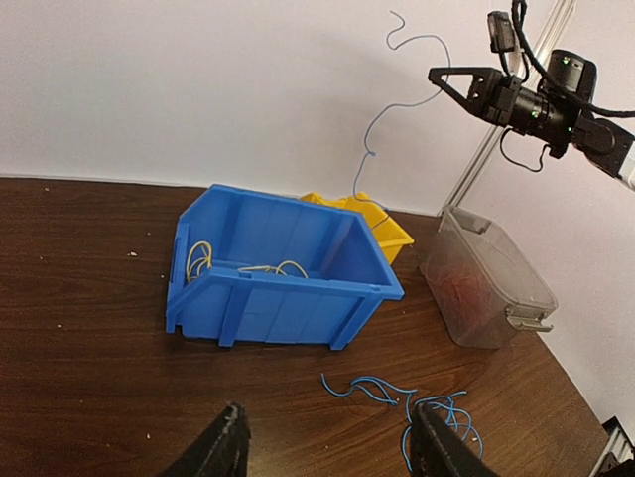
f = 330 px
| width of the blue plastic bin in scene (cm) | 17.4 |
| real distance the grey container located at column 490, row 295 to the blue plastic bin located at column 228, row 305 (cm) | 34.3 |
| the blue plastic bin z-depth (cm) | 30.0 |
